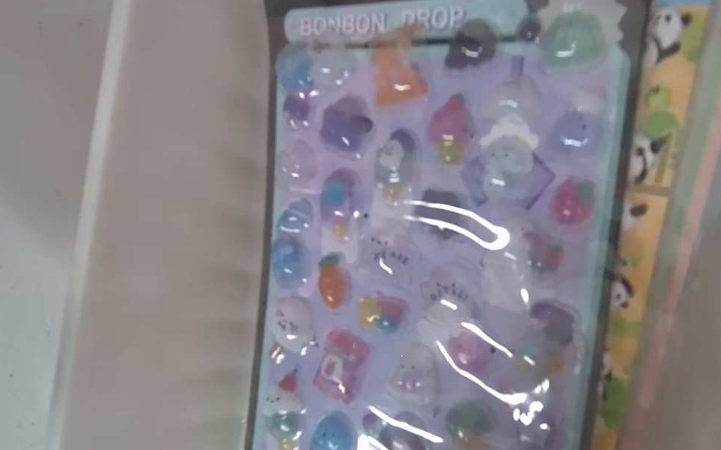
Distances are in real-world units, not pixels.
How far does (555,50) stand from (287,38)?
73 millimetres

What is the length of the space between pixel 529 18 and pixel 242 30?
3.20 inches

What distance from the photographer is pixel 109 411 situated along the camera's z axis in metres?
0.146

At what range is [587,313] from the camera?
0.102 metres

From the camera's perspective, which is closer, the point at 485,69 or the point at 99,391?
the point at 485,69

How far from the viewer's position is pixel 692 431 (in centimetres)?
11.4

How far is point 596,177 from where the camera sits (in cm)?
10.3

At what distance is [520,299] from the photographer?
4.23 inches

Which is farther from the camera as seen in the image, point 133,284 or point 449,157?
point 133,284

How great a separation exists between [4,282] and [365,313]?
0.215 meters

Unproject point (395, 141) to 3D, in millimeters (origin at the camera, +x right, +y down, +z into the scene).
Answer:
(9, -18, 125)

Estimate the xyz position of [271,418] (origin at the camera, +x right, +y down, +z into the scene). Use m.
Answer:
(-0.024, 0.050, 0.136)

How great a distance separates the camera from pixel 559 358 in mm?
104

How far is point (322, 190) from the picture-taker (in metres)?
0.136

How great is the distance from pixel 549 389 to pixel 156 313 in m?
0.110

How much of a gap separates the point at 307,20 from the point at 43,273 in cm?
18.0

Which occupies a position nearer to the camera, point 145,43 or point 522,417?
point 522,417

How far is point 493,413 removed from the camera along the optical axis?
108mm

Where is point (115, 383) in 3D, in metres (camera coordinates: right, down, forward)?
(-0.066, 0.042, 0.147)

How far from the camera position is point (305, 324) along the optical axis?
0.134 m
